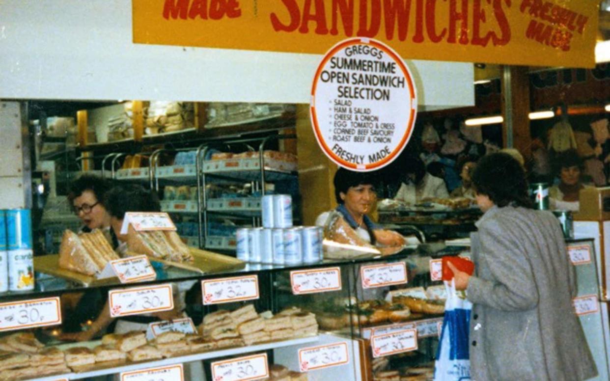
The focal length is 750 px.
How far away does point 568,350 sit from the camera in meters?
3.16

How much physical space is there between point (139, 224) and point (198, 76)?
1207mm

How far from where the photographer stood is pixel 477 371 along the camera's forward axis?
3088mm

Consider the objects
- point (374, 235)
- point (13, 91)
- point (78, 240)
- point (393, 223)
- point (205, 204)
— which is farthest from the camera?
point (393, 223)

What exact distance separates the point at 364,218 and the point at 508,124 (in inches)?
55.1

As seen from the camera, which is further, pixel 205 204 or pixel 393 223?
pixel 393 223

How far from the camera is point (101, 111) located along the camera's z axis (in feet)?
21.9

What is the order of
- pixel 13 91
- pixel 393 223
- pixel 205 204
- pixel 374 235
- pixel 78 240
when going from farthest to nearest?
pixel 393 223 → pixel 205 204 → pixel 374 235 → pixel 13 91 → pixel 78 240

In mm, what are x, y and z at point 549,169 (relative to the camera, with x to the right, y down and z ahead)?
(2358, -201, 7227)

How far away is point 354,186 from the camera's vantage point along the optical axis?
4.45 m

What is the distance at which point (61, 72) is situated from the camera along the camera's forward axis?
11.6 feet

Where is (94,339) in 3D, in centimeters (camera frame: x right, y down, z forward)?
(-85, 60, 303)

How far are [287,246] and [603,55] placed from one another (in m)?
4.10

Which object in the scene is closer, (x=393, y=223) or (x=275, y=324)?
(x=275, y=324)

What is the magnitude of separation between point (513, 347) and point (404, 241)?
1261 millimetres

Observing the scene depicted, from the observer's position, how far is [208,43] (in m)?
3.46

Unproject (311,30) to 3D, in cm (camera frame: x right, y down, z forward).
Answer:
(3, -81, 377)

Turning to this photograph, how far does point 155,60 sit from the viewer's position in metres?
3.79

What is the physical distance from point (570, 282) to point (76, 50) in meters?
2.51

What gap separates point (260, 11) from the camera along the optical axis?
3.61 m

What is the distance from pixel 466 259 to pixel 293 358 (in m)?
0.86

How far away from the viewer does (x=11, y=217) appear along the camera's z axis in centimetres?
248
